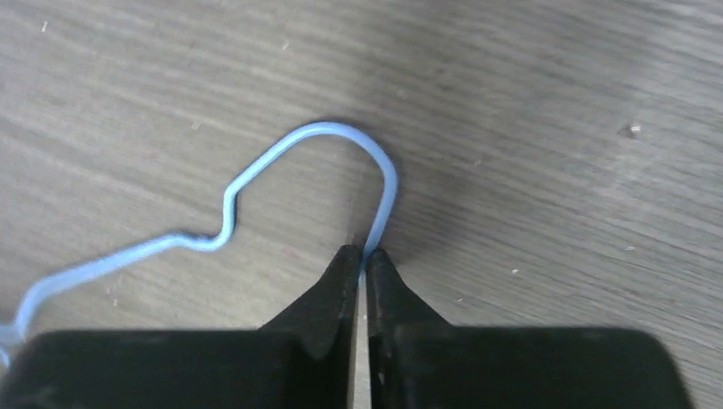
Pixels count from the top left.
(1) How far away from the viewer does the point at 556,184 sit in mm? Answer in a sentence.
Solution: The range from the camera to the point at 556,184 is 123 mm.
(2) Report the depth value at the point at 307,279. Answer in mm. Answer in a sentence.
Solution: The camera is separated from the point at 307,279 by 162 mm.
(3) What's the camera depth reading for the point at 324,175 in mm? Answer in a sentence.
Solution: Seen from the camera, the point at 324,175 lies at a depth of 141 mm.
(4) Depth to the point at 71,268, please. Answer in mm. Answer in a sentence.
Solution: The range from the camera to the point at 71,268 is 194 mm.
(5) Pick the farther one: the point at 477,168 or the point at 154,323. Answer in a sentence.
Solution: Of the point at 477,168 and the point at 154,323, the one farther from the camera is the point at 154,323.
(6) Straight-line distance, the point at 556,184 to the point at 154,323 in mm? Answer in a sentence.
Solution: The estimated distance from the point at 154,323 to the point at 556,184 is 172 mm.
